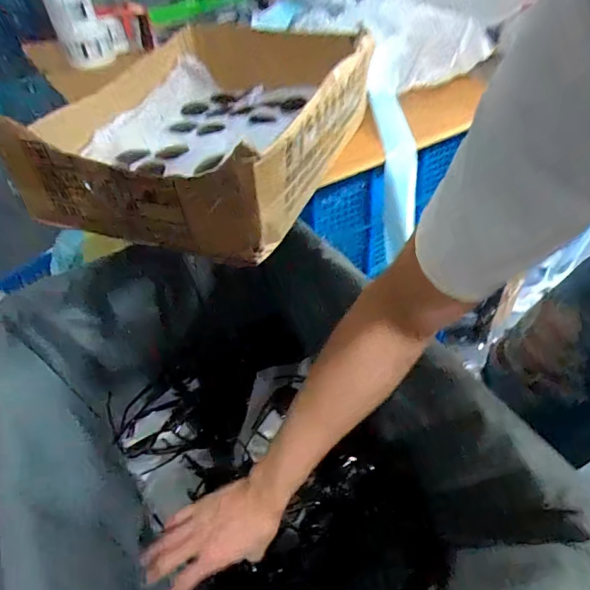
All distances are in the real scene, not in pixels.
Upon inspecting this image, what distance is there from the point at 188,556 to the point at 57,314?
372 millimetres

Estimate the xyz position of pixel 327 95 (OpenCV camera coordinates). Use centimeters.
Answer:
(3.7, -22.3, 51.7)

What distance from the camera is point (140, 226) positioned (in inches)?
19.07

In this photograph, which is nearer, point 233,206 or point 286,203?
point 233,206

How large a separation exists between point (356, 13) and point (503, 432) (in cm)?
76.5

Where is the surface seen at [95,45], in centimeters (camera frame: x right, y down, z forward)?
(-39.4, -49.2, 94.5)

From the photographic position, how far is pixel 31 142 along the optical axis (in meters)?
0.449

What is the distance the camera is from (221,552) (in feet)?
1.458

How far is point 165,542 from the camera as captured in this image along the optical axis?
1.531ft

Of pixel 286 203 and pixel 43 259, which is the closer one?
pixel 286 203

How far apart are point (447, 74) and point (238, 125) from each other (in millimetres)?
354

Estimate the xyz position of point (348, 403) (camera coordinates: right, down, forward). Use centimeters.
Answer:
(4.9, 10.0, 39.7)

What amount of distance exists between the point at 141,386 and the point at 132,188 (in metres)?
0.430

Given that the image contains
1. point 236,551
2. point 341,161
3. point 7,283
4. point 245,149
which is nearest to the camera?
point 245,149

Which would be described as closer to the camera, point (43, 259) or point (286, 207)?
point (286, 207)

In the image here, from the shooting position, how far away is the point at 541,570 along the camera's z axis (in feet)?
1.076

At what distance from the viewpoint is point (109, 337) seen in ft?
2.290

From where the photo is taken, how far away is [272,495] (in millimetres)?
452

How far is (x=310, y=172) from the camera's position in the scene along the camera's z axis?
538 millimetres

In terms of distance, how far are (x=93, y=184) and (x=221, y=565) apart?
0.406m

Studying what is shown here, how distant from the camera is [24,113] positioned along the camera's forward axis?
2184mm

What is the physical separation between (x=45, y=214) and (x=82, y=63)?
0.590m

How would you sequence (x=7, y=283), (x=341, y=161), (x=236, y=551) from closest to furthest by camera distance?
(x=236, y=551) → (x=341, y=161) → (x=7, y=283)
